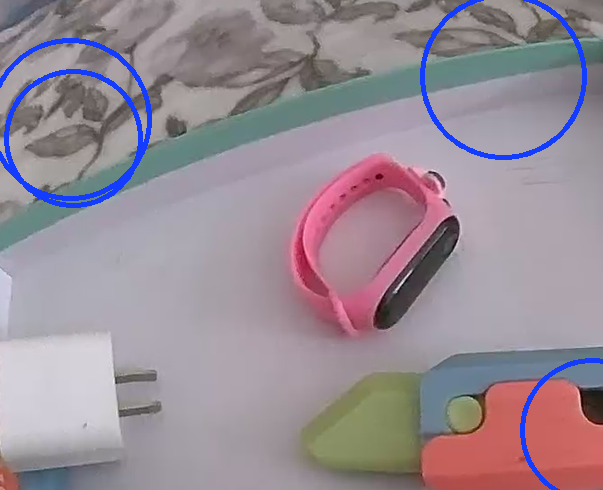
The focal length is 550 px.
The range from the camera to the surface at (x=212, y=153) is 21.8 cm.
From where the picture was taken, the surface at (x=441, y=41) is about 25.1 cm away.
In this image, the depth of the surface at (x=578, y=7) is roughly 24.8 cm.
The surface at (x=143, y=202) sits 22.9 cm from the camera.
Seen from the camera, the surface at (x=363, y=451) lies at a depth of 14.4 cm.
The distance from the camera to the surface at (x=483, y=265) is 17.9 cm.
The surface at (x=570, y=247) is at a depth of 17.4 cm.
